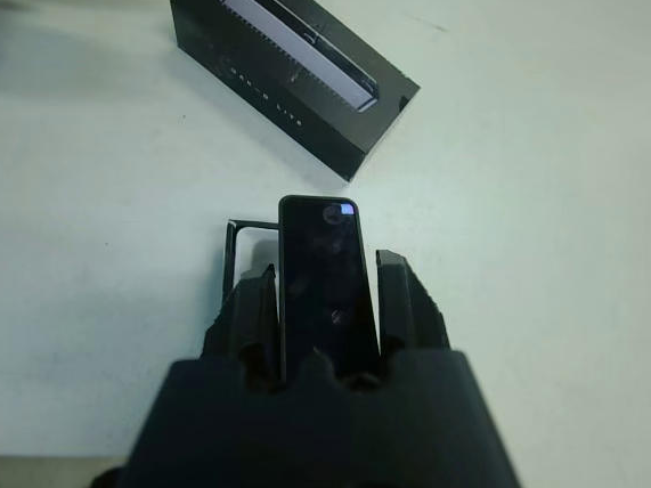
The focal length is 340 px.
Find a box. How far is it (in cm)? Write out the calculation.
Position in the image: (289, 58)
Edge pixels: (249, 103), (324, 10)
Apparent size = √((324 − 249)² + (103 − 10)²) = 119 px
Actual size ≈ 5.9 cm
Distance = focal length × actual size / apparent size = 340 × 5.9 / 119 = 16.9 cm
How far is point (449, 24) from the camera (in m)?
0.226
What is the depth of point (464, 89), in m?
0.216
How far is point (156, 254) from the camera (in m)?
0.147
